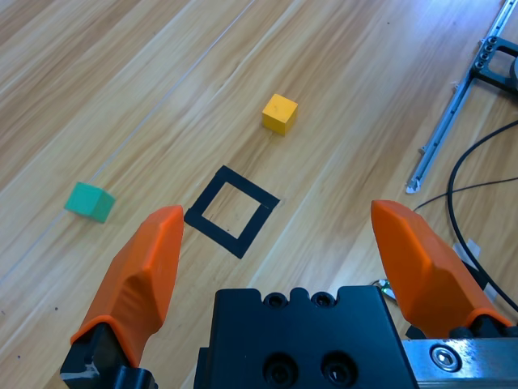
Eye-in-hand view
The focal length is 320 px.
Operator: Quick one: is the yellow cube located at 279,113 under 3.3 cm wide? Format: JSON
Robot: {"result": false}
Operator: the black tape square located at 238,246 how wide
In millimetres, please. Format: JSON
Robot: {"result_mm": 99}
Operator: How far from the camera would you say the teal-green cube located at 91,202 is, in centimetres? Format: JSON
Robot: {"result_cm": 42.4}
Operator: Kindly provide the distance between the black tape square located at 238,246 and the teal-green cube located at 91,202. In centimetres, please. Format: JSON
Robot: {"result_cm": 20.7}
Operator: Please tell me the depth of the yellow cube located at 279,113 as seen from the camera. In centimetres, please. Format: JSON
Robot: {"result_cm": 46.7}
